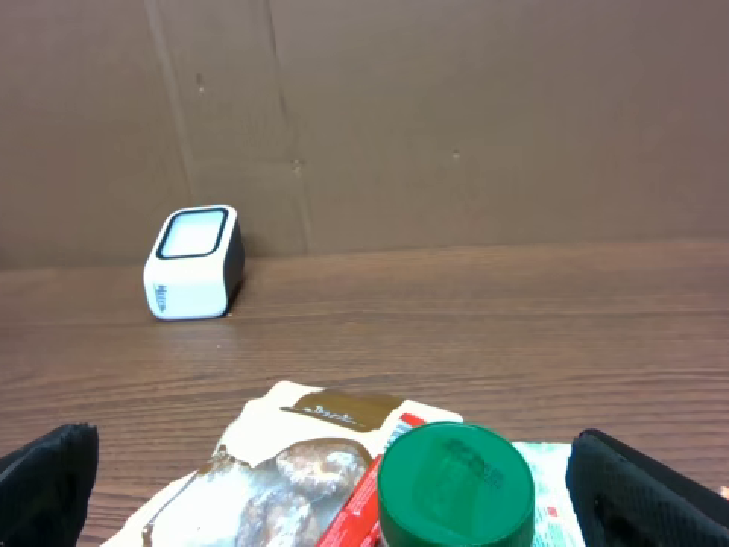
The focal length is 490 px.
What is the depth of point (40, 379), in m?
0.467
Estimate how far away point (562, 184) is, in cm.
56.7
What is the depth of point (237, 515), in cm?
27.5
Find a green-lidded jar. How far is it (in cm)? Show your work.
Location: (454, 473)
Endpoints: (378, 484), (532, 484)
Span in the image = 532 - 378 = 154 px
Physical span ≈ 6.2 cm
Distance from the camera = focal length * physical span / span in the image = 490 * 6.2 / 154 = 19.7 cm
